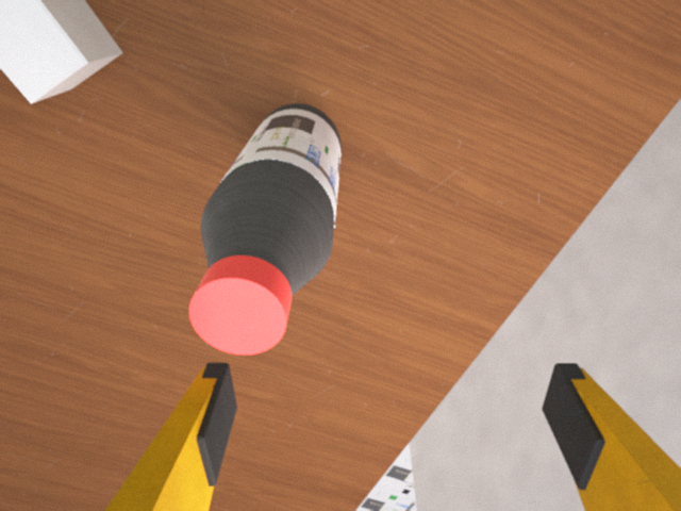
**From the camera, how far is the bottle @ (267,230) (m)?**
0.155 m

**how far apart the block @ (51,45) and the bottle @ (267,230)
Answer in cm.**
16.6 cm

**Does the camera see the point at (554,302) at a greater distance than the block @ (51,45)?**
yes

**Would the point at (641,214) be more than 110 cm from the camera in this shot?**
no

